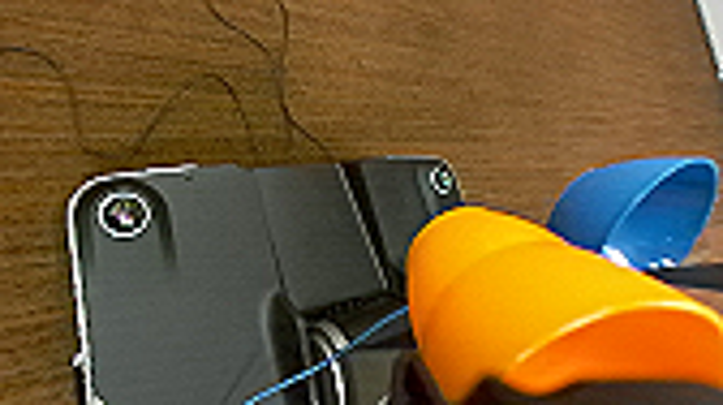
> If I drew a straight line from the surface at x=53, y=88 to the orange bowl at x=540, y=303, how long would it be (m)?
0.857 m
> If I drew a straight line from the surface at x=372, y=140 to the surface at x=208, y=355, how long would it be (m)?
0.549 m
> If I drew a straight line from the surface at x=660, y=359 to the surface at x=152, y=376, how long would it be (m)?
0.475 m
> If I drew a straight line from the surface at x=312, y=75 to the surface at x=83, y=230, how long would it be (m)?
0.567 m
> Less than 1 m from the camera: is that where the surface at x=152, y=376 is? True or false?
True
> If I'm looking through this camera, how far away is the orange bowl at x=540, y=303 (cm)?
11.8 cm
